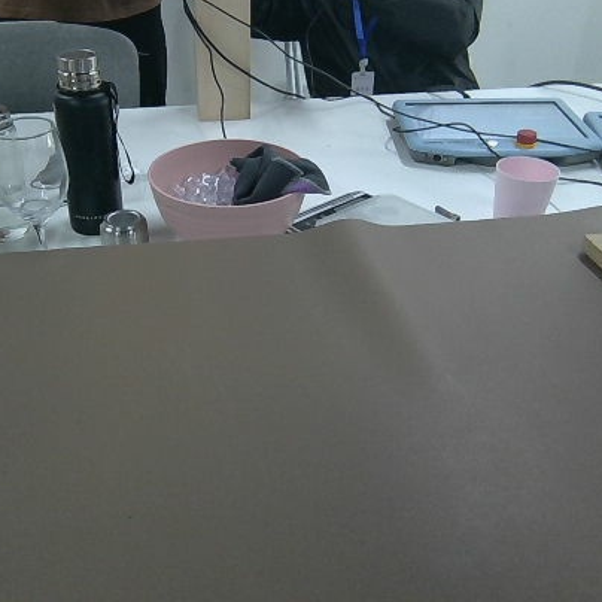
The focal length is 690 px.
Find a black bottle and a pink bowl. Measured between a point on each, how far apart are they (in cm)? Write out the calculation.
Black bottle: pixel (84, 103), depth ≈ 81.5 cm
Pink bowl: pixel (194, 221), depth ≈ 77.2 cm
Difference across the image ≈ 19.3 cm
Depth difference = 81.5 - 77.2 = 4.3 cm
Total distance = √(difference across the image² + depth difference²) = √(19.3² + 4.3²) = 19.8 cm
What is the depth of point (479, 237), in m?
0.69
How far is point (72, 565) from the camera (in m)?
0.38
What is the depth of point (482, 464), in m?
0.44
